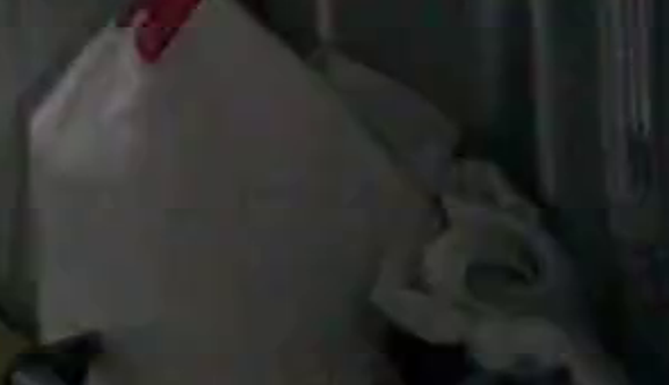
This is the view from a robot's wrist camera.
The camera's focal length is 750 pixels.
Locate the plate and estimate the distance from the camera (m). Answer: not in frame
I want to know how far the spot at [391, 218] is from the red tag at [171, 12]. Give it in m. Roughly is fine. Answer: 0.07 meters
